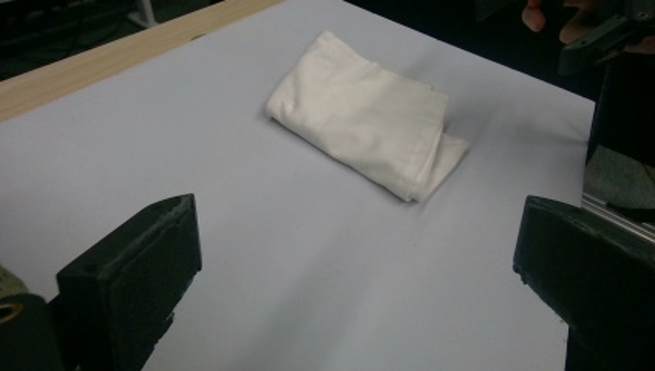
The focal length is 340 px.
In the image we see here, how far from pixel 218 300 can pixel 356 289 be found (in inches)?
3.90

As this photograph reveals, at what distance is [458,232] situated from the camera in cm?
29.9

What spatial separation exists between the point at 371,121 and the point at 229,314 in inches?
8.75

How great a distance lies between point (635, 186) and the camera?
140.7 centimetres

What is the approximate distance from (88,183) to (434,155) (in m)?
0.323

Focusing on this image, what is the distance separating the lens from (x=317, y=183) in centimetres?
31.4

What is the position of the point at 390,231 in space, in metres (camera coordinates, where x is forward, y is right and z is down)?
(0.289, 0.055, 0.040)

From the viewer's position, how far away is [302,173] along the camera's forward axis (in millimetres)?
319

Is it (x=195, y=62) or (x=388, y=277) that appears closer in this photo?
(x=388, y=277)

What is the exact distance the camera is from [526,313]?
25.7 centimetres

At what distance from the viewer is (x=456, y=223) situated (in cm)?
30.6

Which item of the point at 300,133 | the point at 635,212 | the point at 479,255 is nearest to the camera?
the point at 479,255

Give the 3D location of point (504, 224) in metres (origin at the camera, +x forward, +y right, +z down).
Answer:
(0.312, 0.167, 0.038)

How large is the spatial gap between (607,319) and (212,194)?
27.3cm

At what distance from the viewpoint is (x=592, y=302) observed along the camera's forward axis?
67 mm

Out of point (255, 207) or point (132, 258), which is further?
point (255, 207)

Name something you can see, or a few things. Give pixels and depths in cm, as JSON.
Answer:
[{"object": "cloth", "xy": [363, 116], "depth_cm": 34.7}]

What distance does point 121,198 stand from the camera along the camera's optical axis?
10.80 inches
